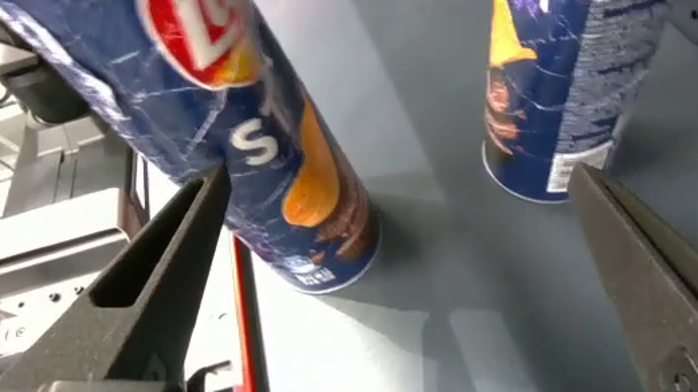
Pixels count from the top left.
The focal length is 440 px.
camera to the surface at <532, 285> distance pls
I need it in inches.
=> 7.5 inches
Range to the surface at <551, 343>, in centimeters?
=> 17.8 centimeters
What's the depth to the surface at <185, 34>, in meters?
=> 0.117 meters
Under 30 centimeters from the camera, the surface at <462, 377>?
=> yep
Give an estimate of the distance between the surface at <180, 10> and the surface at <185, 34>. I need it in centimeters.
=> 0.6 centimeters
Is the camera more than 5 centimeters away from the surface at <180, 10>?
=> yep
